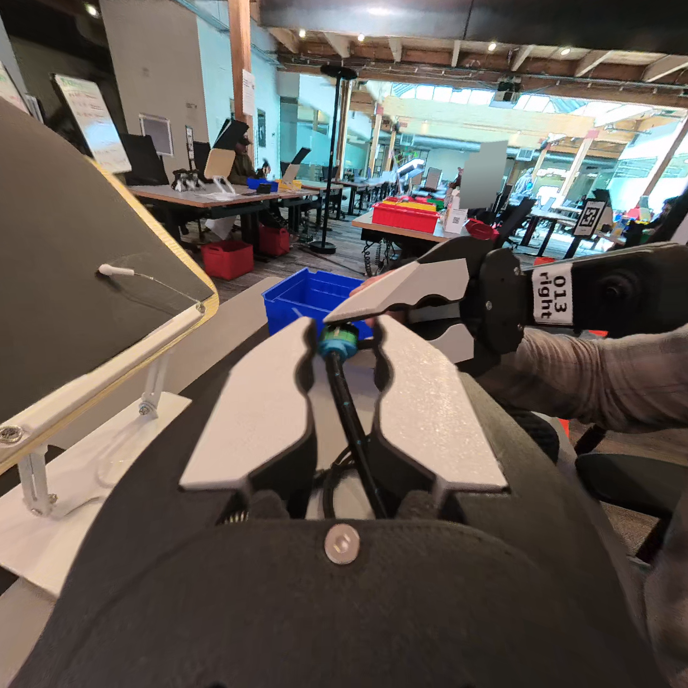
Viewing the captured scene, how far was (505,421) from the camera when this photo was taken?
0.08 m

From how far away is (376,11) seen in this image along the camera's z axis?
10.565ft

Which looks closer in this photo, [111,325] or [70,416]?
[70,416]

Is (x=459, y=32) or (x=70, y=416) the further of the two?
(x=459, y=32)

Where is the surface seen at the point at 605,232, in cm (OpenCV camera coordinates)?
(283.4, -121.0, 312.9)

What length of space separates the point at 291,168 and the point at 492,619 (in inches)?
157.42

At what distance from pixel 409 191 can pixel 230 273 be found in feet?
9.19

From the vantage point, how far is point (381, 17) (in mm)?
3236

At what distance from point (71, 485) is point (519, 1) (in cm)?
490.3

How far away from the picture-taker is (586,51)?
4802 mm

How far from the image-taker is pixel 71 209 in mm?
283

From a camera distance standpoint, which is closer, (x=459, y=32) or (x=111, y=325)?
(x=111, y=325)

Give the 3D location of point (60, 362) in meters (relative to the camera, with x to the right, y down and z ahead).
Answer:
(-0.213, 0.014, 0.217)

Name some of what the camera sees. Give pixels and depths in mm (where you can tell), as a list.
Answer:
- white stand (152, 383): 370 mm
- teal connector (337, 338): 142 mm
- blue bin (297, 301)
- black braided HDMI cable (350, 409)

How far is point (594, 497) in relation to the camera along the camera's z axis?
0.38 m

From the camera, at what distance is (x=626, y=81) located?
481.7 cm

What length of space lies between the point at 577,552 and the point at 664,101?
326.41 inches

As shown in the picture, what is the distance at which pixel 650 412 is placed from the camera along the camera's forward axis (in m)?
0.33
